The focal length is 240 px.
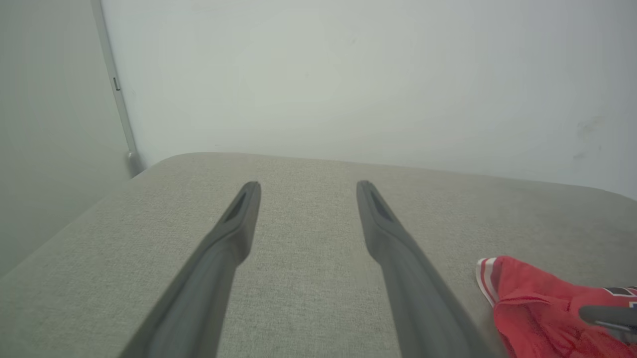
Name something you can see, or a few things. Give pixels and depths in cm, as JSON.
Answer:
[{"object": "garment", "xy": [537, 309], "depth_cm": 21.4}]

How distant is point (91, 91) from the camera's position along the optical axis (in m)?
0.617

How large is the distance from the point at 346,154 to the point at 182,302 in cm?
70.7

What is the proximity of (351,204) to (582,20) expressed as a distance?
76.0cm

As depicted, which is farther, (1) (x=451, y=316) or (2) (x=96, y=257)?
(2) (x=96, y=257)

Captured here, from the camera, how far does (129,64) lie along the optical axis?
0.674 m

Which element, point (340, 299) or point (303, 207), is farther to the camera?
point (303, 207)

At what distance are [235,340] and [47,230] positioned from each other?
646 mm

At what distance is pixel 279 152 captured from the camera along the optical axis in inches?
30.03

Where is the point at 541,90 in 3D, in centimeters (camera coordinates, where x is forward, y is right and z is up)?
(64.4, 60.4, 21.5)

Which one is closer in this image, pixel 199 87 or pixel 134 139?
pixel 199 87

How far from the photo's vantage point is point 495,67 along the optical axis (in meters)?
0.627

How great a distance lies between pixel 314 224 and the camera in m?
0.325

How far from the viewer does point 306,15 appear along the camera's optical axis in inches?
23.50

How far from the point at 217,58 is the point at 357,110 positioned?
1.327 ft

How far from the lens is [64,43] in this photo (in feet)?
1.731

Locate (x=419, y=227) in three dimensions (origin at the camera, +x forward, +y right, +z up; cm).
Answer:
(33.6, 13.9, -8.1)

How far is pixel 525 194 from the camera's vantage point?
0.456 metres
